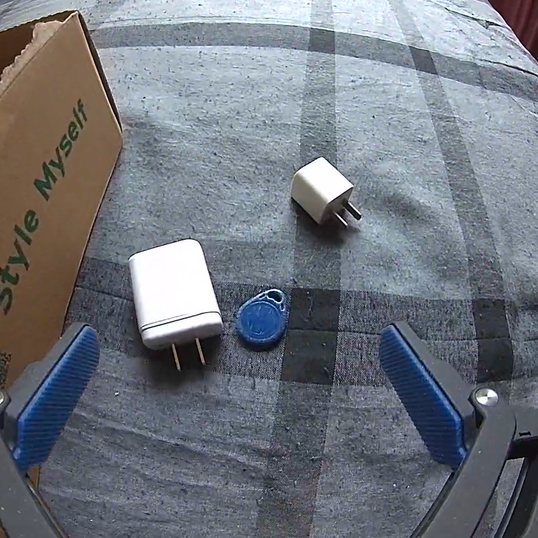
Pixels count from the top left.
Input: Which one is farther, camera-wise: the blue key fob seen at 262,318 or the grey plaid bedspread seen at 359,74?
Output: the grey plaid bedspread
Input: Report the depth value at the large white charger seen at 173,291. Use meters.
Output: 0.17 meters
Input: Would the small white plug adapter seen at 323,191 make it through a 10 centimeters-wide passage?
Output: yep
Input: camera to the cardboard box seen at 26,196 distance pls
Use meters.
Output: 0.14 meters
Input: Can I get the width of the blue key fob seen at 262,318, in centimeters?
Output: 3 centimeters
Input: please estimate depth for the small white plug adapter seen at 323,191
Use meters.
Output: 0.20 meters
